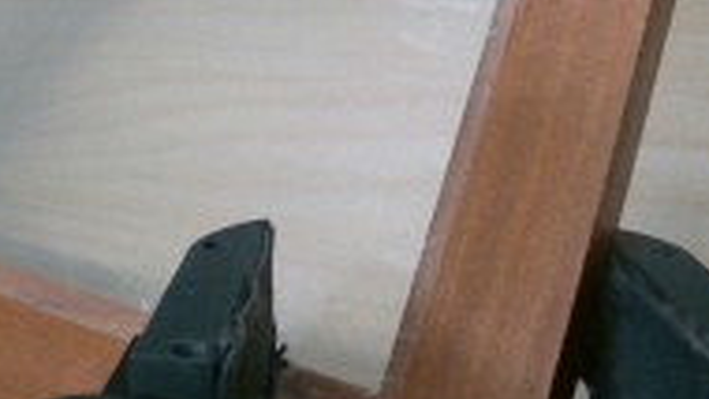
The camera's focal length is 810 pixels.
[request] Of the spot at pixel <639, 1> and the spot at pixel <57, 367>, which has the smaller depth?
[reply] the spot at pixel <639, 1>
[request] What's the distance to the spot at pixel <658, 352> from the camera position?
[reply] 7.4 cm
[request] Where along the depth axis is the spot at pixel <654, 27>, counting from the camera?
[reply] 8.7 cm
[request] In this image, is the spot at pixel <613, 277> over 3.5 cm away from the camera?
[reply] yep
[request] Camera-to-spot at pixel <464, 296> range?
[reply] 8.6 cm
